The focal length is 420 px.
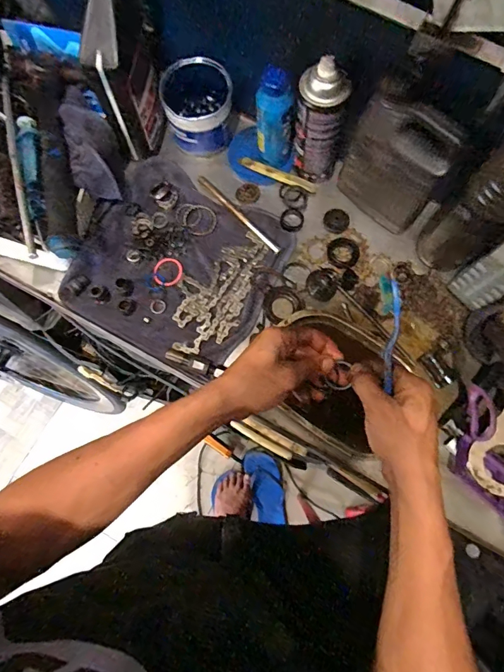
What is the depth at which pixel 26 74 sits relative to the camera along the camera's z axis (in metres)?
0.605

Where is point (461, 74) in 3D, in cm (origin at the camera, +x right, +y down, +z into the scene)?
(21.6, -27.0, 43.9)

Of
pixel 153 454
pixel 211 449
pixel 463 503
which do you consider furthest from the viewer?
pixel 211 449

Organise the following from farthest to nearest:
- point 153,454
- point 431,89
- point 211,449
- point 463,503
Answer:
point 211,449 → point 463,503 → point 431,89 → point 153,454

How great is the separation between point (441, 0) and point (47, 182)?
1.591 feet

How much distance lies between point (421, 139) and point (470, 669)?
1.690ft

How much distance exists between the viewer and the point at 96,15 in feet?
1.580

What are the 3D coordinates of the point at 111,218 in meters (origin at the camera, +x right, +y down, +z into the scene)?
(-0.211, -0.176, 0.637)

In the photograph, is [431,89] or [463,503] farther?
[463,503]

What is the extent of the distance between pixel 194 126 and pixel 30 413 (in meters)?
1.158

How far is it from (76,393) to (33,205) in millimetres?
891

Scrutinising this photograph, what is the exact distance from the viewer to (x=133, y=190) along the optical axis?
0.651m

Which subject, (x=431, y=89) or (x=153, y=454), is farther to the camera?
(x=431, y=89)

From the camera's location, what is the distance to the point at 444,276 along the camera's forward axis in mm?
623

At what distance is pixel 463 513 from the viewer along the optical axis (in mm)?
574

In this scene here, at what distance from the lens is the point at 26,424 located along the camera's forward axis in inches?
55.26

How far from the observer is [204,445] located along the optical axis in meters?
1.323

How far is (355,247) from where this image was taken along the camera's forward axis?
2.066 feet

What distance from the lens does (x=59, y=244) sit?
1.685ft

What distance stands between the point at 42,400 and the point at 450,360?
1.277 m

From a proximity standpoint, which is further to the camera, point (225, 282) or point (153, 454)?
point (225, 282)

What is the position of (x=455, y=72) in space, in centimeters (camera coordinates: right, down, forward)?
(21.0, -27.2, 43.9)

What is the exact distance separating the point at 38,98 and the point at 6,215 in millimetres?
185
